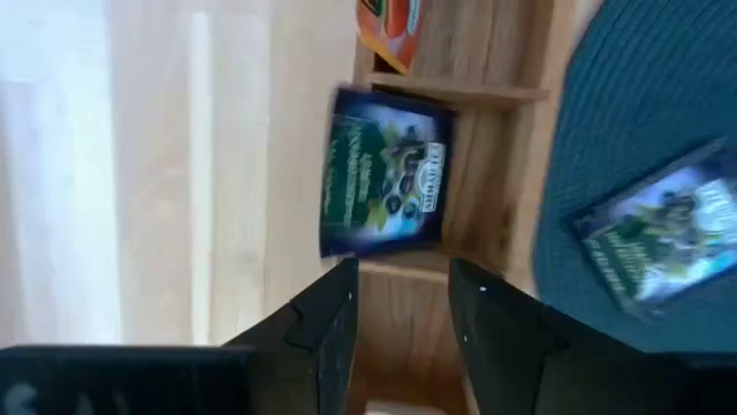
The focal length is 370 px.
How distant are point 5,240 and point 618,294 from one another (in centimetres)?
36.5

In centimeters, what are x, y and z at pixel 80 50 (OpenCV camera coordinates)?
(-16.6, -9.2, 21.0)

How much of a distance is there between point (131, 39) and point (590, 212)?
0.265 m

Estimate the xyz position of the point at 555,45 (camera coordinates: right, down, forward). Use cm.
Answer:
(7.0, -6.3, 14.0)

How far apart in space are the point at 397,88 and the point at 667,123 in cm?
13.8

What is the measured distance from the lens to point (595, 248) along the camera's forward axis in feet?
0.632

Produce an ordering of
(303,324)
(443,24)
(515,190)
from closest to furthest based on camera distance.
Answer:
(303,324) < (515,190) < (443,24)

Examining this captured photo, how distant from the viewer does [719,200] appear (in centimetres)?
18.1

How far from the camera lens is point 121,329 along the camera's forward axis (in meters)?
0.236

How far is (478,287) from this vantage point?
0.085 m

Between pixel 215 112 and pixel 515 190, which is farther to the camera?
pixel 215 112

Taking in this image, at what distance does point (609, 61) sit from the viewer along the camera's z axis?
18.0 centimetres

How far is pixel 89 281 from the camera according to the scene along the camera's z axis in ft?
0.764

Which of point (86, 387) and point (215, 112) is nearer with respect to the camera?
point (86, 387)

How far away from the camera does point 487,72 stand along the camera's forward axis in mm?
183

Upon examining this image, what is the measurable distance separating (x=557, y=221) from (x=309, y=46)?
16.0 cm

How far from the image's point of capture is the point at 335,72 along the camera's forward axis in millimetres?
197

